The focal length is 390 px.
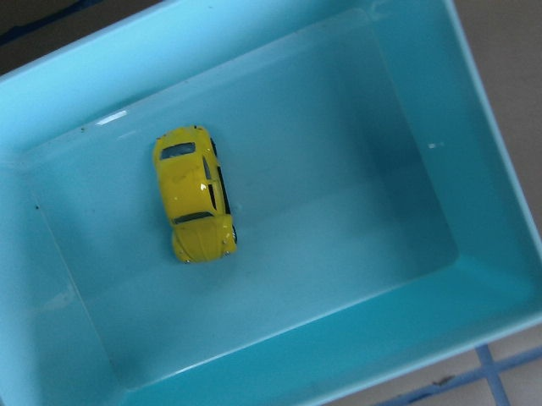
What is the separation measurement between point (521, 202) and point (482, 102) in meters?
0.060

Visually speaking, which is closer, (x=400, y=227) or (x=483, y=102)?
(x=483, y=102)

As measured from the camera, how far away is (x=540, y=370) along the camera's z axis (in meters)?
0.307

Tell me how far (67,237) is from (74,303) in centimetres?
5.3

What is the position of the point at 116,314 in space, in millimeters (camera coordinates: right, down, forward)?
(-125, 91, 317)

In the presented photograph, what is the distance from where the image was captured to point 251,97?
29.6cm

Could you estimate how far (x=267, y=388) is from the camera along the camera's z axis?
0.264 meters

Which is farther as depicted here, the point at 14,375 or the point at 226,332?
the point at 226,332

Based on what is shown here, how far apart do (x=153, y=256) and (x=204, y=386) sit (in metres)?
0.106

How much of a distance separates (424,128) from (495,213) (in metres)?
0.076

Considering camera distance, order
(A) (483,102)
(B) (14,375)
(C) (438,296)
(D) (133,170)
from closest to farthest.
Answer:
1. (A) (483,102)
2. (B) (14,375)
3. (C) (438,296)
4. (D) (133,170)

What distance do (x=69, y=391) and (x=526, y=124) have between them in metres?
0.384

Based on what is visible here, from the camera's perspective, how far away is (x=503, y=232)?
0.797 ft

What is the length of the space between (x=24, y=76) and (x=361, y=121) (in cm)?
21.9

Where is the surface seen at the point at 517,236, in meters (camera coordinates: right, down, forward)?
(0.147, 0.021, 0.232)

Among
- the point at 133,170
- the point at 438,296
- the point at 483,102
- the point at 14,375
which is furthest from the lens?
the point at 133,170

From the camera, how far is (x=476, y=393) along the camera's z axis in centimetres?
31.2

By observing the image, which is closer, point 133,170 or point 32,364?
point 32,364

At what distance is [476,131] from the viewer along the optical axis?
0.231 metres

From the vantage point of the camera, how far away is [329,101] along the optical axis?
29.3 cm

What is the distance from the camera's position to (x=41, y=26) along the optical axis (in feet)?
0.991

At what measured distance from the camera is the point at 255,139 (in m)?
0.298

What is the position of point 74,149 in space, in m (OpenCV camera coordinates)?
(-0.155, -0.041, 0.306)
